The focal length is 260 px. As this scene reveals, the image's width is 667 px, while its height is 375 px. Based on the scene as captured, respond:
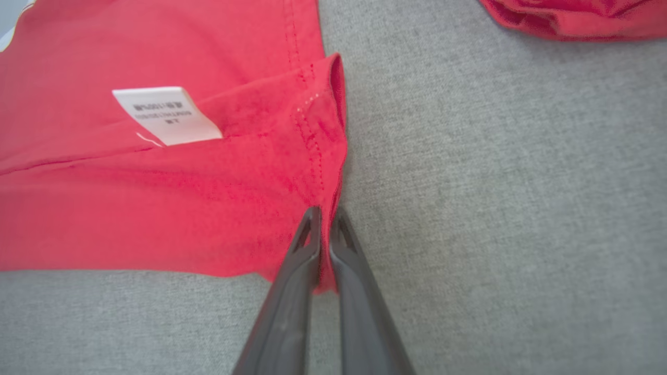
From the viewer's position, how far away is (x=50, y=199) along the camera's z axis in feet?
0.423

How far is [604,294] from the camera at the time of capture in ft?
0.261

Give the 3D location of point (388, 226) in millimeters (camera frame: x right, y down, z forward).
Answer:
(21, 15, 98)

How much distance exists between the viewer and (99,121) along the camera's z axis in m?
0.136

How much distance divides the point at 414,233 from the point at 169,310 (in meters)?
0.109

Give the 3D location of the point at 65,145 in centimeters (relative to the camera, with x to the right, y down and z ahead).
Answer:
(-14.2, -2.2, 13.0)

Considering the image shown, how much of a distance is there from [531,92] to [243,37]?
0.132 m

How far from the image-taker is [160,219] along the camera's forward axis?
11.6 cm

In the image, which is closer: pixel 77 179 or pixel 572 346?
pixel 572 346

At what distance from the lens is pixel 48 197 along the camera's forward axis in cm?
12.9

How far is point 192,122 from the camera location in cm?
10.1

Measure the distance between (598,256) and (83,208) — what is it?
22.0cm

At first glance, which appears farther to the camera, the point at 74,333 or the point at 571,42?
the point at 74,333

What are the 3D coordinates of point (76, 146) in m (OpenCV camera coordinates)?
(-0.133, -0.021, 0.128)

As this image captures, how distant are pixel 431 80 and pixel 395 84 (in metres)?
0.014

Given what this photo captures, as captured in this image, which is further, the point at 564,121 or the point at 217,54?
the point at 217,54

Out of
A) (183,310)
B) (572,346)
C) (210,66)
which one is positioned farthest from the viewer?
(210,66)

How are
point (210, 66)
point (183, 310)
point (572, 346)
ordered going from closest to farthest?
point (572, 346) < point (183, 310) < point (210, 66)

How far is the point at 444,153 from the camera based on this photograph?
0.098m

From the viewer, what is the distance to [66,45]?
15.4 centimetres

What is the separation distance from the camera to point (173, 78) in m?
0.133

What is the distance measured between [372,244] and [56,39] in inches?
9.41

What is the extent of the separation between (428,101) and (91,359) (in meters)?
0.194
